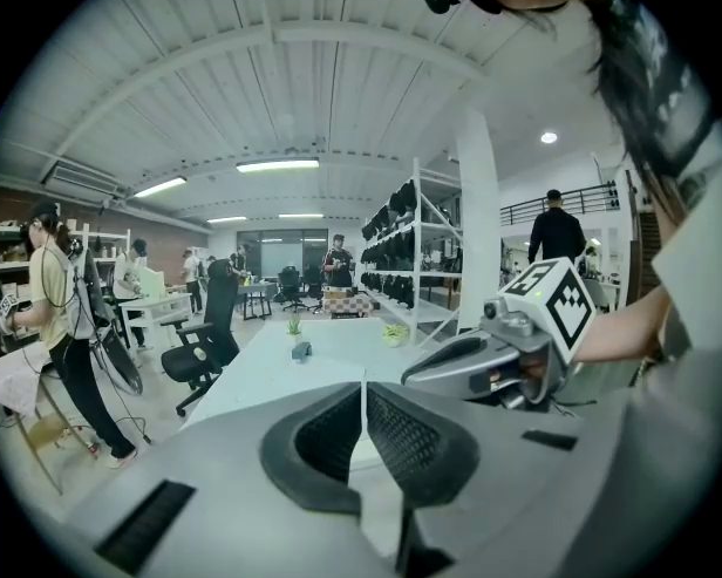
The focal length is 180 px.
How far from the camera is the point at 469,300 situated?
1377 millimetres

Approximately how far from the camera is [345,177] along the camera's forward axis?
3.25 metres

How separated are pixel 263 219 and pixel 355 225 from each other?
2624mm

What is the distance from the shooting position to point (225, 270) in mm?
1151

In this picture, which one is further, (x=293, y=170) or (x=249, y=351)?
(x=293, y=170)

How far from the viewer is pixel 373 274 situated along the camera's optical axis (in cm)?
270.2

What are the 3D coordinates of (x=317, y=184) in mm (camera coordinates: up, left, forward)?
(2295, 960, 3502)

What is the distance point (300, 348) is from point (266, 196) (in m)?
4.70

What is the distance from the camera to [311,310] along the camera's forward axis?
4475 millimetres

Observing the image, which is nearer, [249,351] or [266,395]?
[266,395]

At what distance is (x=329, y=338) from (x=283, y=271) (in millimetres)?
4194

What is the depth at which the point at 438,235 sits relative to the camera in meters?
1.80

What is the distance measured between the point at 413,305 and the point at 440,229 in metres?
0.76

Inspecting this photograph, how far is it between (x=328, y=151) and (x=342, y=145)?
271 millimetres

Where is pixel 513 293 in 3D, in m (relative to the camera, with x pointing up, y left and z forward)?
(-0.004, -0.159, 0.151)

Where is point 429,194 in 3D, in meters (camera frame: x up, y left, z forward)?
(1.008, -0.723, 1.676)

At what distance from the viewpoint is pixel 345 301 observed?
2.34 meters

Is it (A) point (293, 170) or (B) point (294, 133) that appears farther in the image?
(A) point (293, 170)

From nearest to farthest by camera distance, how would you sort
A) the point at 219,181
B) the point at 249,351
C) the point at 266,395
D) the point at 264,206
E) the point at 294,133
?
the point at 266,395 → the point at 249,351 → the point at 294,133 → the point at 219,181 → the point at 264,206

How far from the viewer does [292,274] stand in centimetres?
444.4

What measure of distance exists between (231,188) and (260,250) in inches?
72.54

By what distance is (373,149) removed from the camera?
7.607 ft

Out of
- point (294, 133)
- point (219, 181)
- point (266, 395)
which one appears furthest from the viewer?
point (219, 181)
